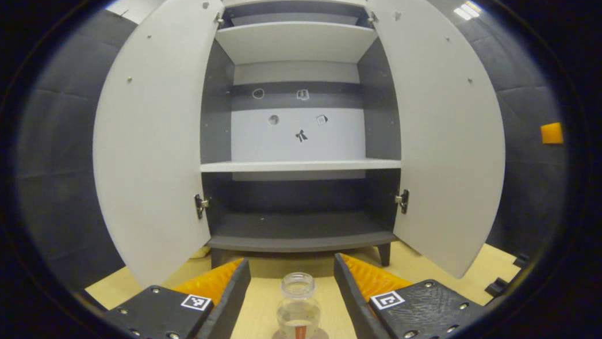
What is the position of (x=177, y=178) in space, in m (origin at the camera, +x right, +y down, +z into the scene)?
(-0.235, 0.021, 0.294)

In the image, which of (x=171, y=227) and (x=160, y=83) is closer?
(x=160, y=83)

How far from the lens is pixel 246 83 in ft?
2.120

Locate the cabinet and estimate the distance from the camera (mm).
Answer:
(299, 129), 681 mm

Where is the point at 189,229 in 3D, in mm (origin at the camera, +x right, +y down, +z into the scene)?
(-234, 147, 318)

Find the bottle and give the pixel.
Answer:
(298,307)

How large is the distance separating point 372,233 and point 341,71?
2.258 feet

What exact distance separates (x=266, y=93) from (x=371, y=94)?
397mm

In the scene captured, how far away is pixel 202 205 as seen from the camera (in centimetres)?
38.1

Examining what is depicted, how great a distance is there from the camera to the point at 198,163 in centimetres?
38.0

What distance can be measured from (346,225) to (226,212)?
1.300 ft

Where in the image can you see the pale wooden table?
(261, 313)

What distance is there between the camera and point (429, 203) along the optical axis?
0.307 metres

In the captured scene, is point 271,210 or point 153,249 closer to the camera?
point 153,249

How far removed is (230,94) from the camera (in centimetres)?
62.2

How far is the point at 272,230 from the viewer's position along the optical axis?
51.2 cm

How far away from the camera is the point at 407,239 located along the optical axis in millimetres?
366

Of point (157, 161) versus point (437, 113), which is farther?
point (437, 113)

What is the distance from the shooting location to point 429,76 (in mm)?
253

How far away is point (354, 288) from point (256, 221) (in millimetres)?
517
